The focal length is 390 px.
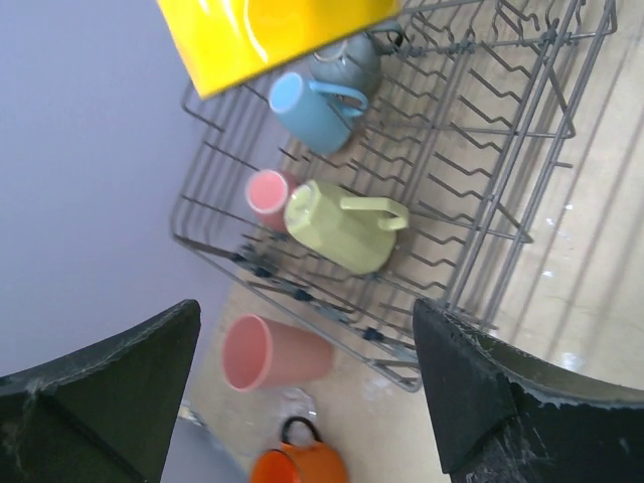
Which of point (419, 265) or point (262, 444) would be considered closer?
point (419, 265)

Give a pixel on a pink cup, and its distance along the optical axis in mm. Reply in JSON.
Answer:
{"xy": [267, 193], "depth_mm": 493}

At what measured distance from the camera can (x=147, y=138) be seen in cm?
54.1

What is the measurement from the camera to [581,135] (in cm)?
40.4

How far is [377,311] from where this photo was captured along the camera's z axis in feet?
1.65

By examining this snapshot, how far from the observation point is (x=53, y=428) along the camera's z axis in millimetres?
68

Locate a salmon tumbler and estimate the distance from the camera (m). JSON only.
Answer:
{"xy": [272, 352], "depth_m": 0.426}

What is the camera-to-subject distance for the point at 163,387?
0.12 meters

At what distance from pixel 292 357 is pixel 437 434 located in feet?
1.15

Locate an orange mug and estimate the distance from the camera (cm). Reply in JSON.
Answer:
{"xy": [302, 465], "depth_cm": 42.0}

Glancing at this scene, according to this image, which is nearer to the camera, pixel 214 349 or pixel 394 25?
pixel 394 25

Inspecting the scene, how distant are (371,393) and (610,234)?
307 millimetres

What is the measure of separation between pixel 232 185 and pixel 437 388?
577mm

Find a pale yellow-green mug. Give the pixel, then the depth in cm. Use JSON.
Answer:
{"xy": [342, 220], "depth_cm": 41.1}

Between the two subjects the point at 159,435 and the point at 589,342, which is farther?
the point at 589,342

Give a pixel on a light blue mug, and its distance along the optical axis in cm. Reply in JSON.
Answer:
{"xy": [307, 101], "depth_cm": 49.8}

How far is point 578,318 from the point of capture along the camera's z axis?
14.33 inches

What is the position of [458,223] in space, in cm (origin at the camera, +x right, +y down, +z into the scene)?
(15.5, -2.5, 46.1)

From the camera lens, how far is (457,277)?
44.2 cm

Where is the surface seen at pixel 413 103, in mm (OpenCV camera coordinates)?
(122, -201, 554)

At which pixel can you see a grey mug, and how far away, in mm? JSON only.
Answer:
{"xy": [352, 62], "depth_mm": 506}

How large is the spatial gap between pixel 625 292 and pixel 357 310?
28.8 centimetres

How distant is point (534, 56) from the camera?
457mm
